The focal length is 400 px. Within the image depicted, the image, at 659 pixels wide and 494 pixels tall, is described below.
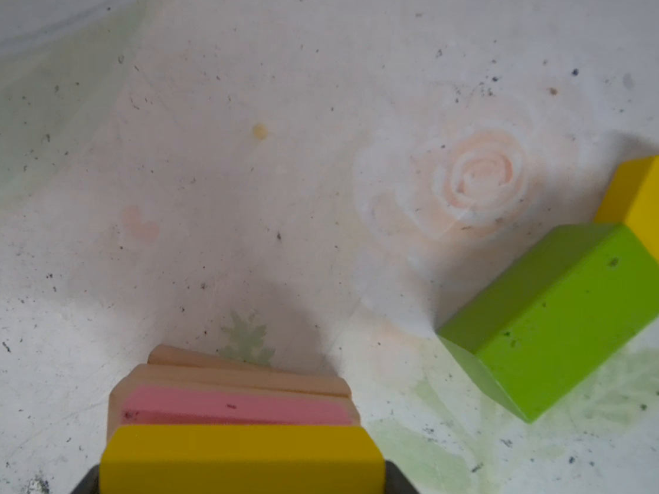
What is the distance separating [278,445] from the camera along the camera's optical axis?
0.279 feet

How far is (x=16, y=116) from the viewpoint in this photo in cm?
13.7

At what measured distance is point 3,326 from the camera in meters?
0.137

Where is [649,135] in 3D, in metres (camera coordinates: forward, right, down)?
(0.181, 0.115, -0.038)

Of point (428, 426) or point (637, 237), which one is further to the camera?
point (428, 426)

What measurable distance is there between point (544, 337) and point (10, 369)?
19.6 centimetres

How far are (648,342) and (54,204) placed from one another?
23.8cm

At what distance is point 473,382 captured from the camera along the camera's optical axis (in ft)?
0.563

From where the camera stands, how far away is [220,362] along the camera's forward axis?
0.493 ft

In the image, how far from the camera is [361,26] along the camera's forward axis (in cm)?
16.1

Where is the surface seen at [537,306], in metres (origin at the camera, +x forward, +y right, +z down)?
(0.143, 0.063, 0.018)

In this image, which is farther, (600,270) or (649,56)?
(649,56)

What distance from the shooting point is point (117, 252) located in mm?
145

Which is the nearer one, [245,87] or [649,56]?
[245,87]

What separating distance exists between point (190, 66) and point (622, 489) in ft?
0.757

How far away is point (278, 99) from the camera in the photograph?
0.156m

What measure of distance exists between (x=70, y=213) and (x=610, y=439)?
230mm

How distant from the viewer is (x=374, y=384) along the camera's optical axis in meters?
0.165

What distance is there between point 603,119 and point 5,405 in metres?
0.258

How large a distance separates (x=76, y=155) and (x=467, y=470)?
0.642 ft

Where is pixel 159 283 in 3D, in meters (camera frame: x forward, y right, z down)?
(0.148, -0.068, 0.013)
